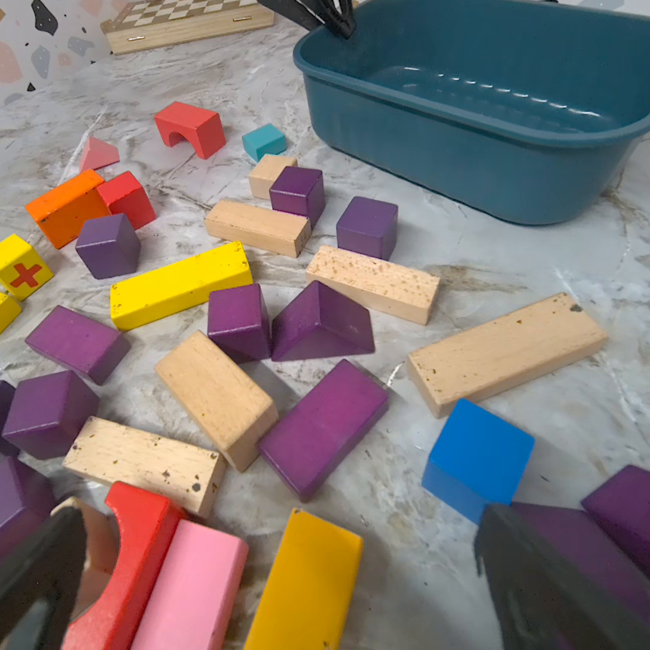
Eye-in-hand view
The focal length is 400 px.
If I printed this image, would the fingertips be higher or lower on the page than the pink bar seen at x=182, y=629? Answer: The fingertips are higher in the image.
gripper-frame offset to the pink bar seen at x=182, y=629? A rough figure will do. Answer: Move 37 millimetres left, 73 millimetres down and 15 millimetres forward.
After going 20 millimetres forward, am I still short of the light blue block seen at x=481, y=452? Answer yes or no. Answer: yes
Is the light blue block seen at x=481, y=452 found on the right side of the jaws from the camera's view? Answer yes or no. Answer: yes
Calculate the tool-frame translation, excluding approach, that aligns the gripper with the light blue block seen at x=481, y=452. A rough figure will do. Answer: The alignment correction needed for the light blue block seen at x=481, y=452 in the gripper's frame is 73 millimetres right and 28 millimetres down.
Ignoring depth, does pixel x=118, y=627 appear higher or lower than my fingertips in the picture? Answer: In the picture, pixel x=118, y=627 appears lower than the fingertips.
